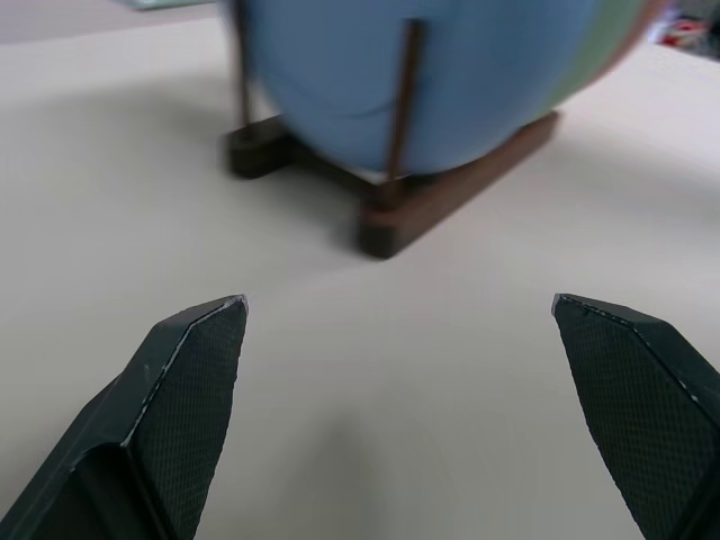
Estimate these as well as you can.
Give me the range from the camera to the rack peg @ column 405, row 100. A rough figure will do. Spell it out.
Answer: one hundred seventy millimetres
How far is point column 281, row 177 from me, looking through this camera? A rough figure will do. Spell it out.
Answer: two hundred fifty-five millimetres
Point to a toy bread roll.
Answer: no toy bread roll in this image
